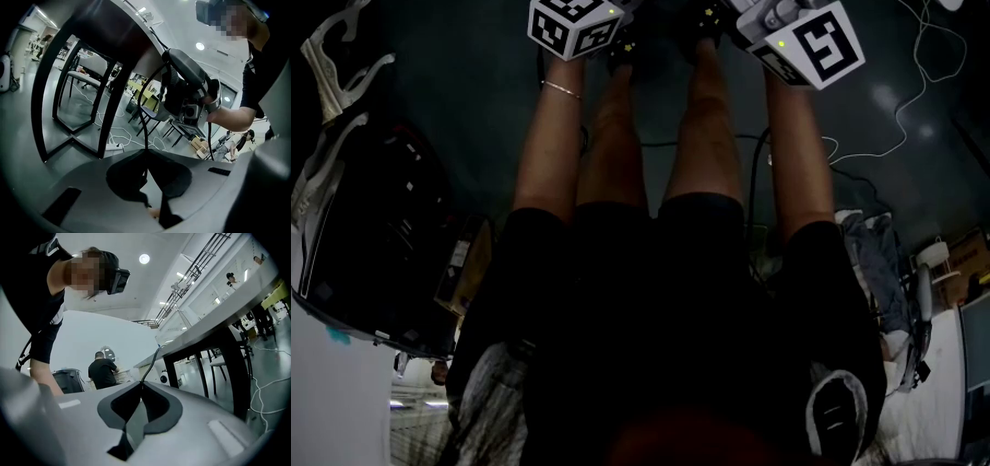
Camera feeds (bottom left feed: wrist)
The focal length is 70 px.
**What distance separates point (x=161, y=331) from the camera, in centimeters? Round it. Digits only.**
445

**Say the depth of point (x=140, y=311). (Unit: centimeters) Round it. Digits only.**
623

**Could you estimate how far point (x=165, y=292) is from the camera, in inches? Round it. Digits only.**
180

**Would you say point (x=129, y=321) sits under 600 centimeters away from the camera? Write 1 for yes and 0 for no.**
1

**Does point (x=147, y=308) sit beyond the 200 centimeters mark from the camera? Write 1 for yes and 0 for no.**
1

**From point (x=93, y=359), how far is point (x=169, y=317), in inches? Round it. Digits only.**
153

